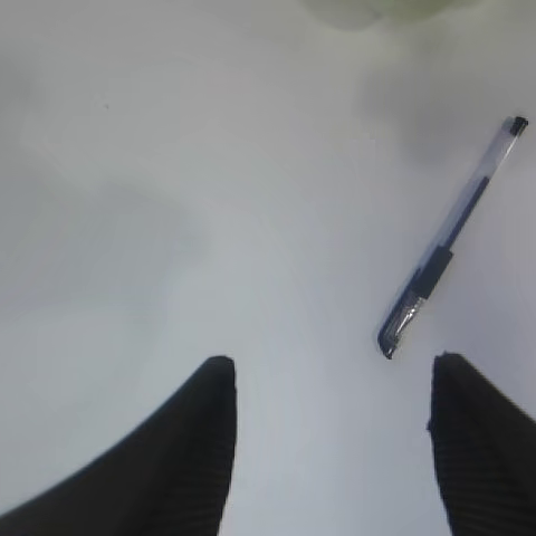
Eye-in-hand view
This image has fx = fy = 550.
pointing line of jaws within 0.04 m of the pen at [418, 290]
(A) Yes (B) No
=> (B)
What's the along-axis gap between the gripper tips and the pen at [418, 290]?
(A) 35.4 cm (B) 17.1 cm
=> (B)
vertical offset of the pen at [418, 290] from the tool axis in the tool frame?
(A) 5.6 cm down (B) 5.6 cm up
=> (A)
